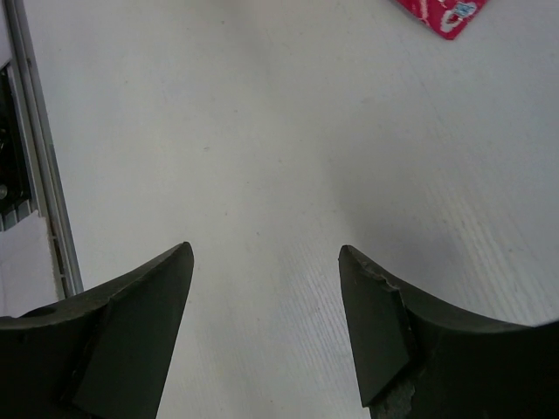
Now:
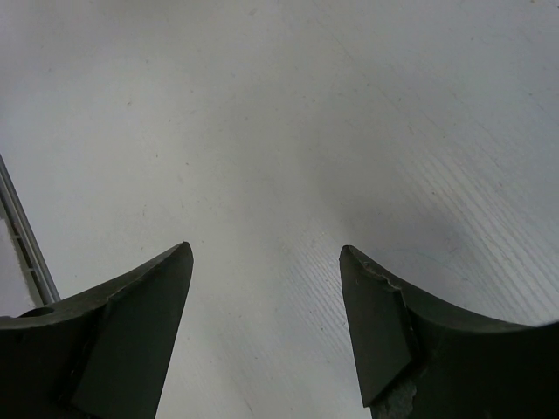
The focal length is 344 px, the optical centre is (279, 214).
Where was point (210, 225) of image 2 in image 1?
[269, 304]
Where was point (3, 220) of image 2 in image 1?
[43, 219]
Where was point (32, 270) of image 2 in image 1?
[63, 276]
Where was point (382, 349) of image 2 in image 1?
on the gripper
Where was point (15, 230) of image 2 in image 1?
[53, 229]
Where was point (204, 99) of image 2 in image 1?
[291, 173]
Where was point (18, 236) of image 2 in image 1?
[55, 237]
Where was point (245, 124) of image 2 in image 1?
[331, 214]
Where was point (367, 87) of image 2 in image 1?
[475, 223]
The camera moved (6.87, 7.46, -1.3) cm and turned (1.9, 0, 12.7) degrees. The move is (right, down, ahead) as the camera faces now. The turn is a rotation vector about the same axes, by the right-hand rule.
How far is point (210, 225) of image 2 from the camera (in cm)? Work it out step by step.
Same point in image 1: (269, 304)
Lens distortion: small
Without the rotation = (269, 304) rotated by (-1.9, 0, -12.7) degrees = (290, 316)
Shift in y = 316 − 225 = 91 px
Pixels from centre = 316 − 214 = 102 px
Depth = (focal length × move down − pixels from centre × move ahead) / shift = (344 × 7.46 − 102 × (-1.3)) / 91 = (2566.24 − (-132.6)) / 91 = 2698.84 / 91 = 29.7 cm
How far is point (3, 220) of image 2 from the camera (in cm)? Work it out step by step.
Same point in image 1: (43, 219)
Lens distortion: small
Without the rotation = (43, 219) rotated by (-1.9, 0, -12.7) degrees = (50, 282)
Shift in y = 282 − 220 = 62 px
Pixels from centre = 282 − 214 = 68 px
Depth = (focal length × move down − pixels from centre × move ahead) / shift = (344 × 7.46 − 68 × (-1.3)) / 62 = (2566.24 − (-88.4)) / 62 = 2654.64 / 62 = 42.8 cm
